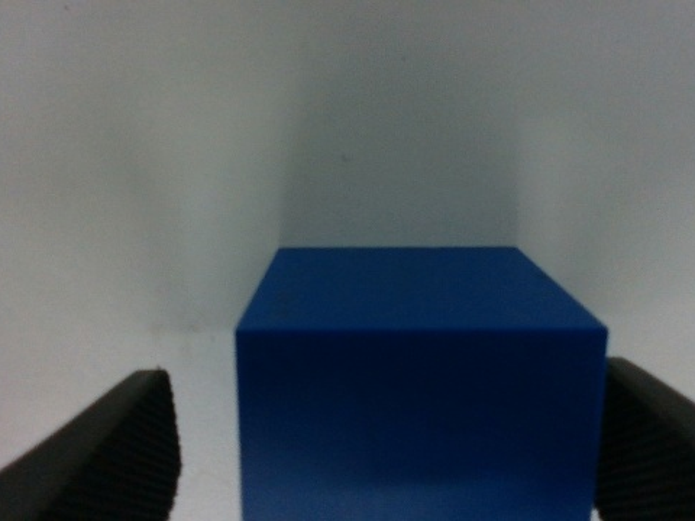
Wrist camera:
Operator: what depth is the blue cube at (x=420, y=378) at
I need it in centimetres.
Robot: Roughly 9.9 centimeters
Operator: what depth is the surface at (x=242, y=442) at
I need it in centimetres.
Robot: Roughly 10.0 centimeters
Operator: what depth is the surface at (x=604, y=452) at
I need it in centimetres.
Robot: Roughly 11.0 centimeters
